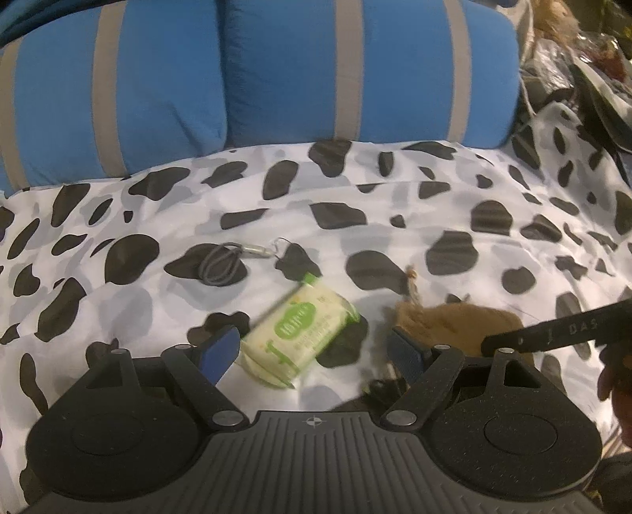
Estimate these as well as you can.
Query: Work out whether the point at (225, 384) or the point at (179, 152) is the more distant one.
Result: The point at (179, 152).
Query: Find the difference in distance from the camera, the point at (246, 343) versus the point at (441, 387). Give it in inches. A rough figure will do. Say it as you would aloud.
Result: Six inches.
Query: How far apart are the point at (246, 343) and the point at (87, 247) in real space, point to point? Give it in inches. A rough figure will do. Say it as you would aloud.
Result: Eleven inches.
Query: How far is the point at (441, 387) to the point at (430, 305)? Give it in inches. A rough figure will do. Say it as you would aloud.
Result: Nine inches.
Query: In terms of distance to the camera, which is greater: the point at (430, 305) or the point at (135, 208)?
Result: The point at (135, 208).
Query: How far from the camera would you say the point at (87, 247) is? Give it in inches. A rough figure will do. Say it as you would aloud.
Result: Twelve inches.
